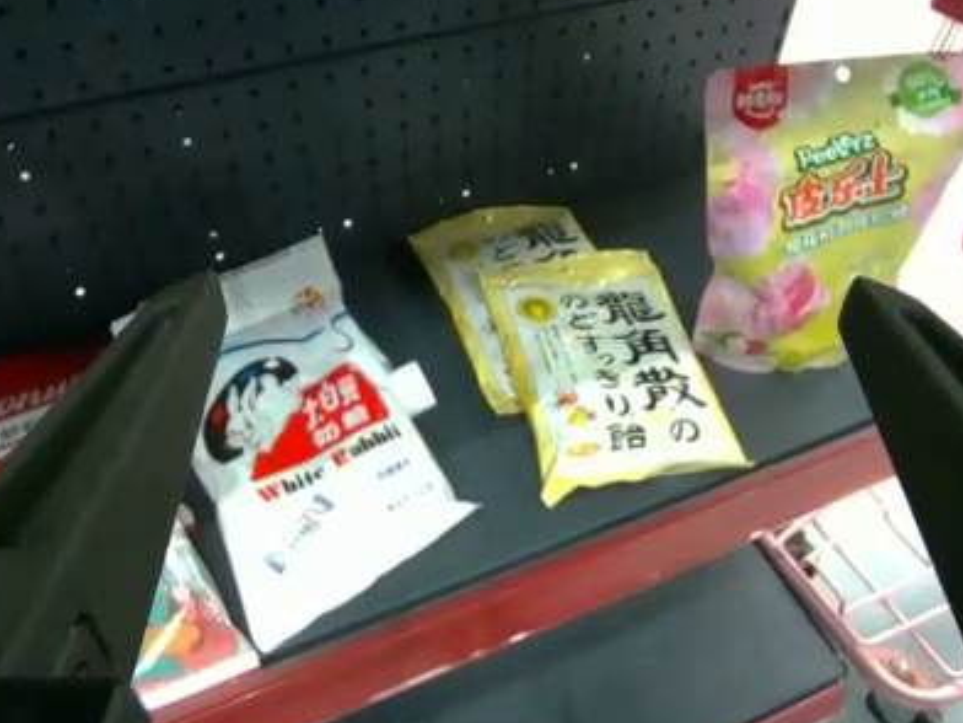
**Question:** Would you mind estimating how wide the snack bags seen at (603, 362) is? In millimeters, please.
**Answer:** Roughly 124mm.

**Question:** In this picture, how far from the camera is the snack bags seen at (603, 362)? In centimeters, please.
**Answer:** I'd estimate 52.2cm.

